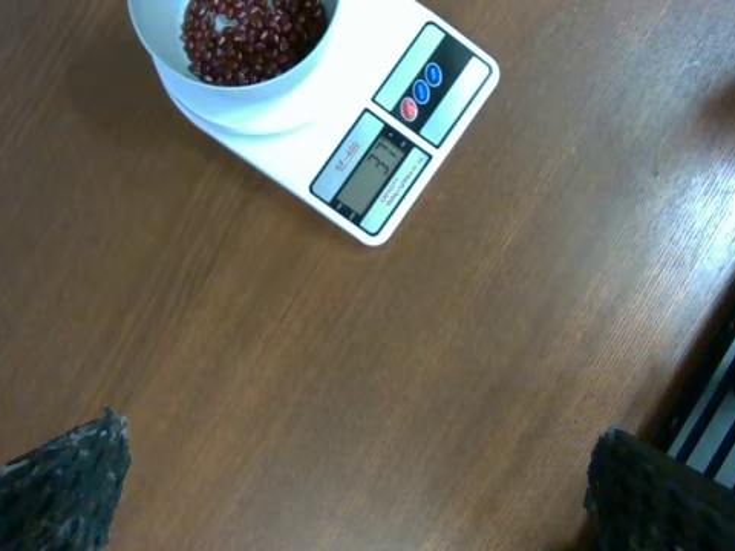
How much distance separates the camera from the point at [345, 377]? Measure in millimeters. 345 millimetres.
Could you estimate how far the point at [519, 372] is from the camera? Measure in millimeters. 342 millimetres.
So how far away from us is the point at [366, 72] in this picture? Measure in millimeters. 331 millimetres.
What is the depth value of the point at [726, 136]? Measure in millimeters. 346 millimetres.
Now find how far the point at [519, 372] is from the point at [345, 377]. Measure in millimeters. 120 millimetres.
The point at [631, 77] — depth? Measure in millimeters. 350 millimetres.
